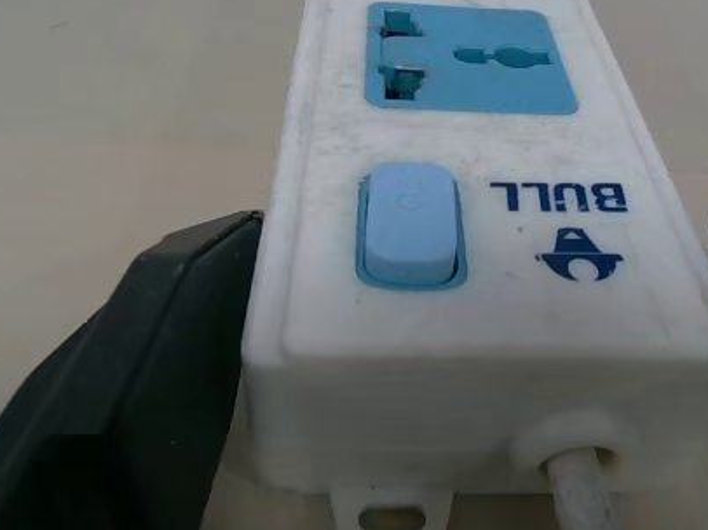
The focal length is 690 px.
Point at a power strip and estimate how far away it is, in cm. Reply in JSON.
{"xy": [466, 114], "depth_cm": 10.0}
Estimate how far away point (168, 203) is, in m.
0.13
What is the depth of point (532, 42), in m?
0.12
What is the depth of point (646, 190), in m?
0.09
